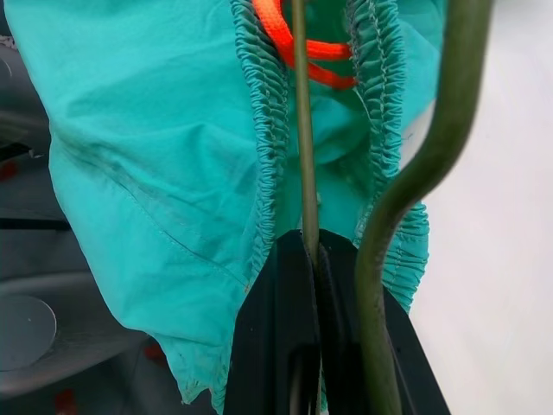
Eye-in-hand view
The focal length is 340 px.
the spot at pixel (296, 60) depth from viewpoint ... 96 millimeters
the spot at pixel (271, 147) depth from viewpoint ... 99 millimeters
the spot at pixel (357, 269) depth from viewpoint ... 61 millimeters
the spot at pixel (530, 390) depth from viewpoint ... 175 millimeters
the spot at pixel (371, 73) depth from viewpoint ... 97 millimeters
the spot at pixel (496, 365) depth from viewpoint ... 176 millimeters
